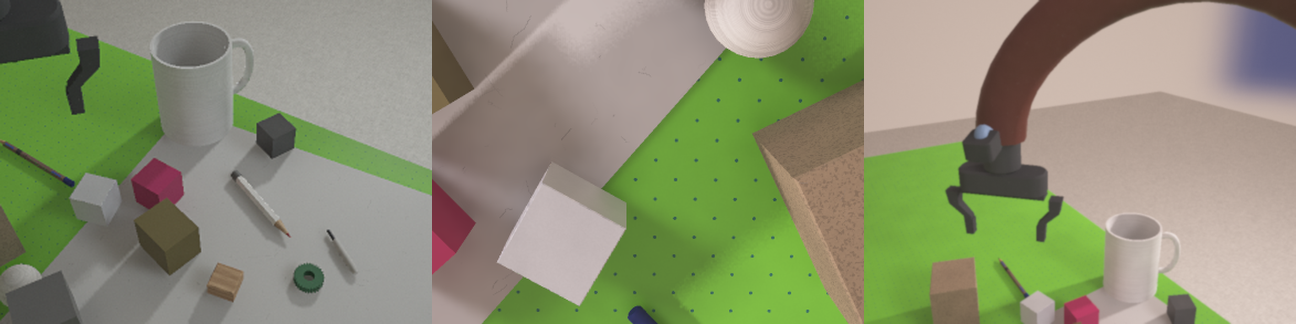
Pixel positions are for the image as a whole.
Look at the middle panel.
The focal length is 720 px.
[request] Where along the depth axis is the surface at <693, 181>, counting from the camera in millimeters?
[reply] 304 mm
[request] closer one? the surface at <640, 47> / the ball near <759, 2>
[reply] the ball near <759, 2>
[request] What's the depth of the surface at <551, 153> in this frame in millimeters?
[reply] 298 mm
[request] How far is the surface at <811, 54> from me, looking through this camera in millimeters?
[reply] 294 mm
[request] how far between the ball near <759, 2> and the surface at <693, 181>
I need it in millimeters.
[reply] 86 mm
